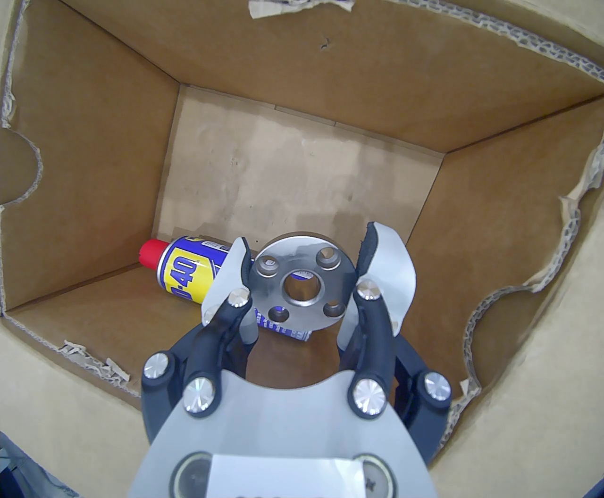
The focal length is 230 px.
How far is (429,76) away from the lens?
104mm

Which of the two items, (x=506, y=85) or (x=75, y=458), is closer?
(x=506, y=85)

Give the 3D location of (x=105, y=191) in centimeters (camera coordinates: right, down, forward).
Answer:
(-17.3, -4.4, 20.1)

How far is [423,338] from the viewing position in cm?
15.7

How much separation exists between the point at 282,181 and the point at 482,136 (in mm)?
173

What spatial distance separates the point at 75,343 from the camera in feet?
0.484

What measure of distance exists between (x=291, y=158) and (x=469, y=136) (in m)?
0.155

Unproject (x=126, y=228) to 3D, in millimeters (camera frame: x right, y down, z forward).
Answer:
(-183, -12, 243)

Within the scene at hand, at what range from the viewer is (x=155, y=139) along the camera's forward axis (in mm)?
230

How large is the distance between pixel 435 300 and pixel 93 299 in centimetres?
28.2

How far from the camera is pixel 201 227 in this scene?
0.269 m

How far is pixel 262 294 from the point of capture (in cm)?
12.1

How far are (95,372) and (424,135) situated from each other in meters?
0.291

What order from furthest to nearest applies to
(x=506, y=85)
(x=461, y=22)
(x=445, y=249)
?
(x=445, y=249) > (x=506, y=85) > (x=461, y=22)

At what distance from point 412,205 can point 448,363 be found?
14.9cm

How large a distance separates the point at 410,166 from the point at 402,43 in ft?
0.481

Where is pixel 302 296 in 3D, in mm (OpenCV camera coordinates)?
(5, 32, 128)

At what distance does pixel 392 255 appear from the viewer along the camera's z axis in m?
0.091

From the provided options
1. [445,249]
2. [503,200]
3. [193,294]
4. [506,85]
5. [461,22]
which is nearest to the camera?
[461,22]

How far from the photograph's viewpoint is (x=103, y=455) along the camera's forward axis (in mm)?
133

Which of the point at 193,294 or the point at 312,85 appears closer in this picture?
the point at 312,85

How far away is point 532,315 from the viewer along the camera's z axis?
3.46 inches

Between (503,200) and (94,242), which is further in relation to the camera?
(94,242)
